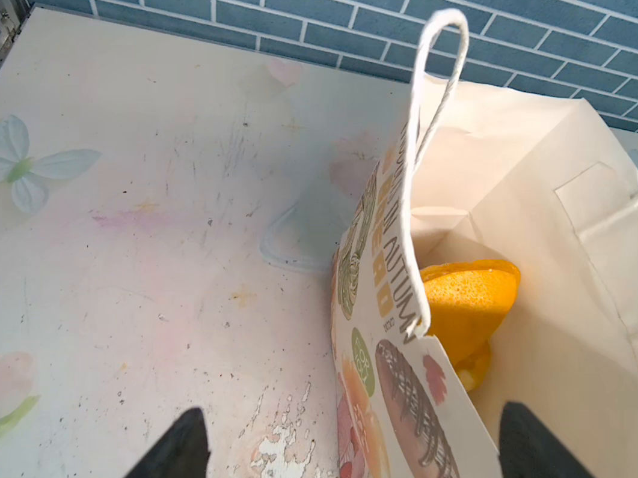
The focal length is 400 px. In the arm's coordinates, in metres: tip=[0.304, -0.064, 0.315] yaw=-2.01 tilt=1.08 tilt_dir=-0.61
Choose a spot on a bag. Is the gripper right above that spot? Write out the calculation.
Bag: at (518, 172)
Going straight down, the gripper lands at: (240, 465)
Error right in the picture ~ 0.150 m
Error up in the picture ~ 0.154 m
Picture right, in the arm's axes = (cos(yaw), sin(yaw)) = (cos(-2.01), sin(-2.01)) = (-0.425, -0.905)
Picture up, in the arm's axes = (-sin(yaw), cos(yaw)) = (0.905, -0.425)
Move = error right * picture right + error up * picture up = 0.150 * (-0.425, -0.905) + 0.154 * (0.905, -0.425) = (0.076, -0.201) m
New position = tip + move = (0.304, -0.064) + (0.076, -0.201) = (0.380, -0.265) m
Length of the move = sqrt(0.076**2 + (-0.201)**2) = 0.215 m
Lined up (within 0.02 m)? 0.215 >= 0.02, so no
